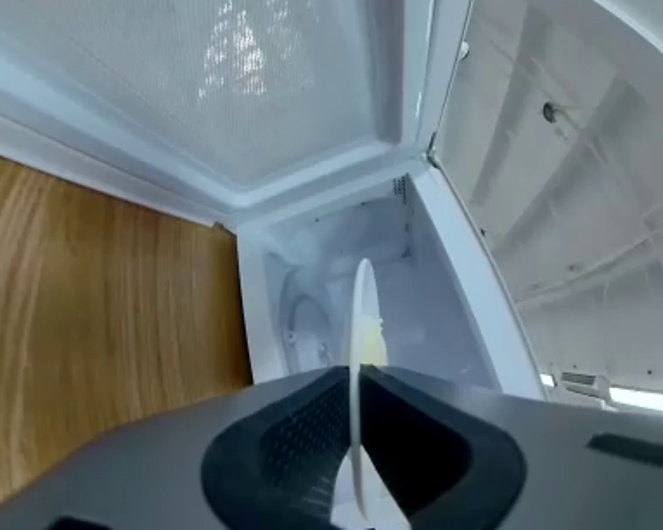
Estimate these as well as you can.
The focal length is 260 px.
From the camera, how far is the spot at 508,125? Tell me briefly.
The camera is separated from the spot at 508,125 by 334.8 centimetres.
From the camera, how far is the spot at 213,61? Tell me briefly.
The camera is separated from the spot at 213,61 by 10.1 centimetres.
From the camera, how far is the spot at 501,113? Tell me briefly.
The camera is separated from the spot at 501,113 by 336.8 centimetres.
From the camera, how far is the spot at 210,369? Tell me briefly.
The camera is separated from the spot at 210,369 by 22.0 centimetres.
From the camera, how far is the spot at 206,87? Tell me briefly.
The camera is separated from the spot at 206,87 by 11.6 centimetres.
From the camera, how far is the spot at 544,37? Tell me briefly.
The camera is separated from the spot at 544,37 by 180.6 centimetres.
